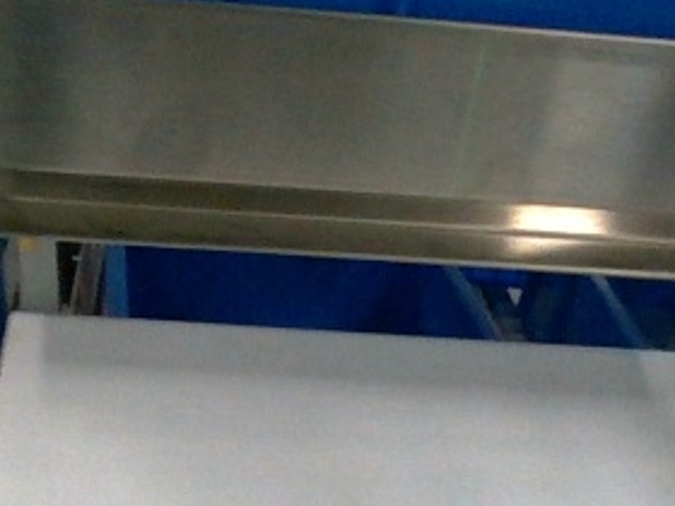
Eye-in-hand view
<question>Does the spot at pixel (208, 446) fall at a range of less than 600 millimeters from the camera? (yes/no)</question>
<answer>Yes.</answer>
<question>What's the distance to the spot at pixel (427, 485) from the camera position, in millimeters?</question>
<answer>Approximately 430 millimeters.</answer>
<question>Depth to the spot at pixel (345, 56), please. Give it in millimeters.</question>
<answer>Approximately 364 millimeters.</answer>
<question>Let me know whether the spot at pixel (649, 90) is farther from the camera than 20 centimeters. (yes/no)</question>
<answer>Yes.</answer>
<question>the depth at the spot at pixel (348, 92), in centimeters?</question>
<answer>Approximately 37.1 centimeters.</answer>
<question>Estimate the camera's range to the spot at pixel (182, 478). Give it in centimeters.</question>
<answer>Approximately 40.7 centimeters.</answer>
